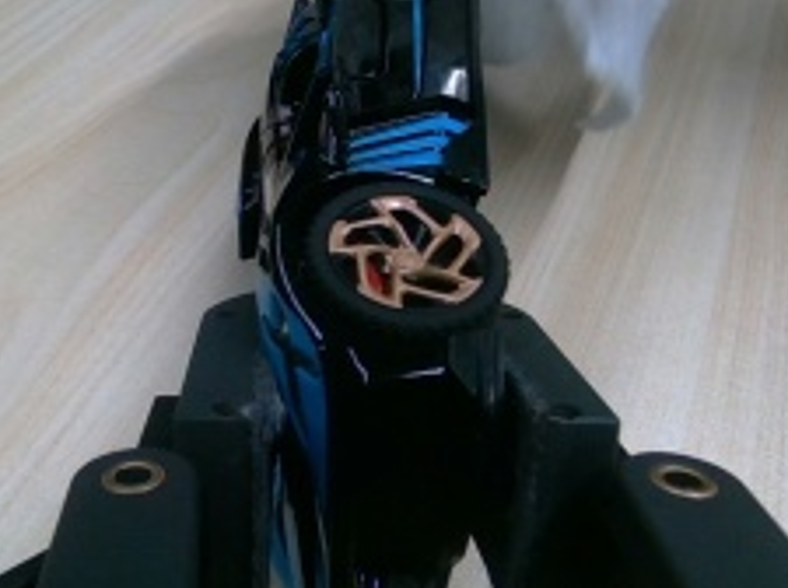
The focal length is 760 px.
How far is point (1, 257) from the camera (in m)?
0.166
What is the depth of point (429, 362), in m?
0.077
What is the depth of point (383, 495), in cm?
7.9
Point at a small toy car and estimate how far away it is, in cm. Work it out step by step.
Location: (369, 239)
Endpoints: (261, 315), (501, 290)
Size in pixels = √((501 - 261)² + (315 - 290)²) = 241 px
Actual size ≈ 2.6 cm
Depth = focal length × actual size / size in pixels = 760 × 2.6 / 241 = 8.2 cm
